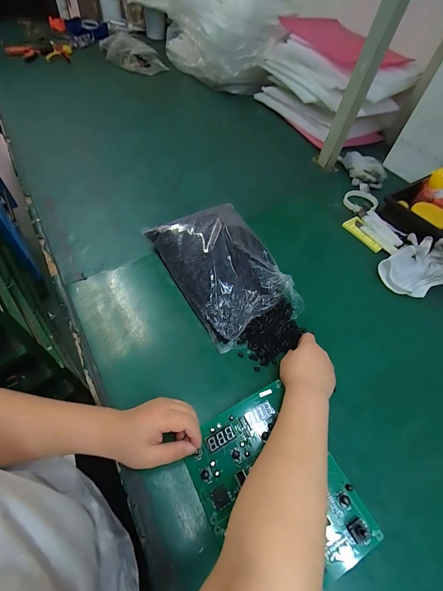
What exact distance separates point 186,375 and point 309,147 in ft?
2.795

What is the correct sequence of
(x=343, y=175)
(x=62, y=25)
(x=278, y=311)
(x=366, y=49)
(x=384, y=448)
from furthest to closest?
1. (x=62, y=25)
2. (x=343, y=175)
3. (x=366, y=49)
4. (x=278, y=311)
5. (x=384, y=448)

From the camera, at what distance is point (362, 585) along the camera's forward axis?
29.1 centimetres

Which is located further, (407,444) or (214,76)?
(214,76)

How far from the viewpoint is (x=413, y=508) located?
34.0 centimetres

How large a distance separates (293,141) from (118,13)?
169.6cm

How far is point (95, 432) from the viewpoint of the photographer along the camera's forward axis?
1.011 feet

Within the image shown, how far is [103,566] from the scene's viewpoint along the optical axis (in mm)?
306

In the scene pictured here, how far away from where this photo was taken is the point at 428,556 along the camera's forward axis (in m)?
0.315

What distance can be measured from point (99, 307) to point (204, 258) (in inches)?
8.09

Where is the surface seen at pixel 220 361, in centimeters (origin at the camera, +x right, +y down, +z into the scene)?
(-0.1, 10.8, 44.1)

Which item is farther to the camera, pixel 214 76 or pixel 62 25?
pixel 62 25

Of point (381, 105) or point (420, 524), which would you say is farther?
point (381, 105)

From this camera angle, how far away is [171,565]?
29.8 cm

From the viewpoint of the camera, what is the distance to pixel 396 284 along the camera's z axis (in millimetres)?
549

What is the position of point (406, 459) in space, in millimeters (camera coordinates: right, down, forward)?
(257, 227, 372)

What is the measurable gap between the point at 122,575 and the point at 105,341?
0.969ft

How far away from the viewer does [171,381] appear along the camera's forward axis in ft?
1.344

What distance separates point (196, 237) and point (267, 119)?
2.812ft

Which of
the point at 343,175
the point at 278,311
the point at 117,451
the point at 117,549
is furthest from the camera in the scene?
the point at 343,175

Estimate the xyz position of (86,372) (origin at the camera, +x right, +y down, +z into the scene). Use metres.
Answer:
(-0.207, 0.119, 0.411)

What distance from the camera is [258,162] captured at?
3.712 ft

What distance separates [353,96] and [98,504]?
999 mm
